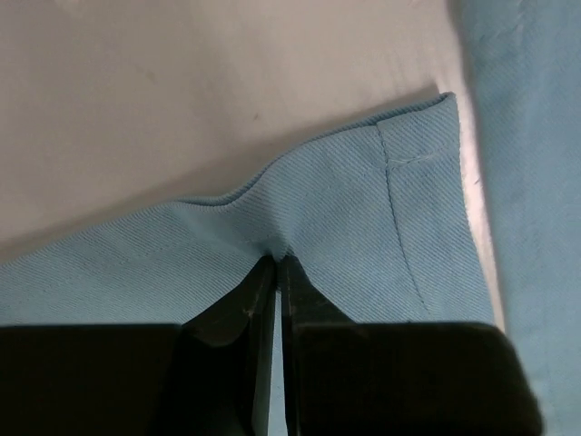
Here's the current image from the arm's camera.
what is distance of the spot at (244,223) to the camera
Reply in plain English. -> From the lens, the spot at (244,223) is about 136 mm away.
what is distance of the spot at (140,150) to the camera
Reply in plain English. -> From the lens, the spot at (140,150) is about 131 mm away.
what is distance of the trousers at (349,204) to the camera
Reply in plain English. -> From the lens, the trousers at (349,204) is about 135 mm away.
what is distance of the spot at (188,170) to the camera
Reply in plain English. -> From the lens, the spot at (188,170) is about 134 mm away.
